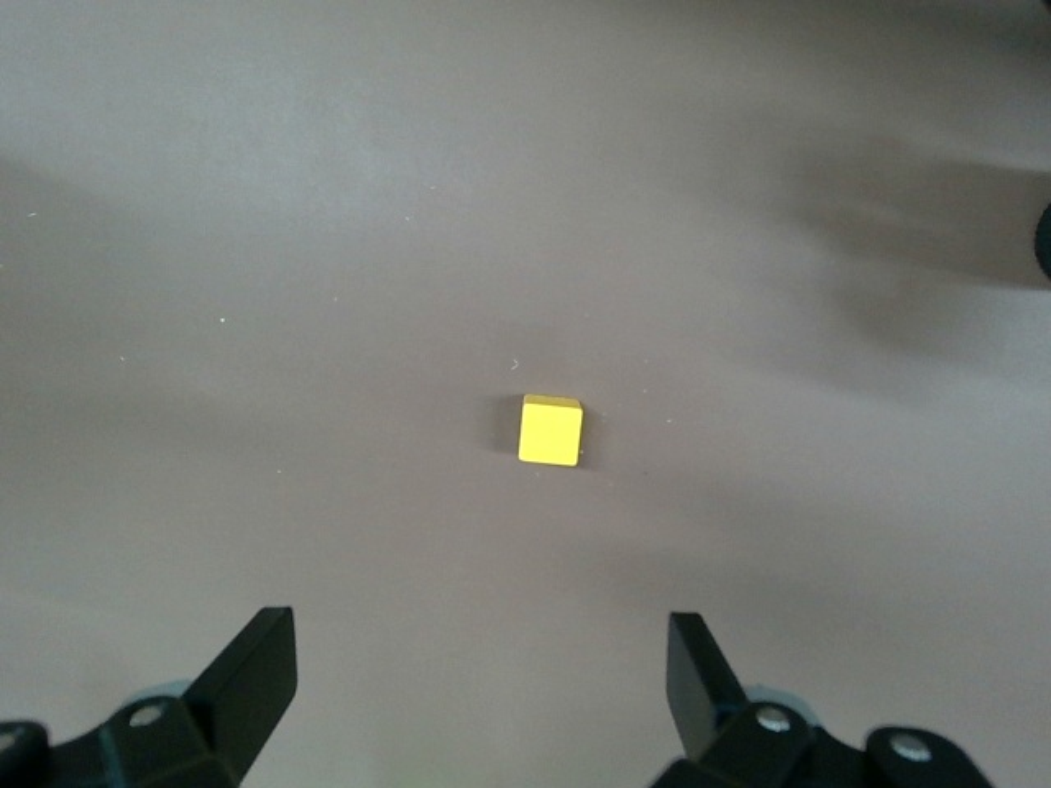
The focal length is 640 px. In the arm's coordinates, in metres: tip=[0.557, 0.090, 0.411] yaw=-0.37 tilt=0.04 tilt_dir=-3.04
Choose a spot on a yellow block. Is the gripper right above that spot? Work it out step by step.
Yellow block: pixel (552, 419)
Spot straight below the gripper: (528, 408)
Error right in the picture ≈ 0.020 m
Error up in the picture ≈ -0.009 m
Picture right, in the arm's axes = (cos(yaw), sin(yaw)) = (cos(-0.37), sin(-0.37)) = (0.932, -0.362)
Picture up, in the arm's axes = (-sin(yaw), cos(yaw)) = (0.362, 0.932)
Move = error right × picture right + error up × picture up = 0.020 × (0.932, -0.362) + (-0.009) × (0.362, 0.932) = (0.015, -0.016) m
Target = tip + move = (0.557, 0.090) + (0.015, -0.016) = (0.572, 0.074) m
Distance to move = √(0.015² + (-0.016)²) = 0.022 m
Lined up (within 0.02 m)? 0.022 ≥ 0.02, so no
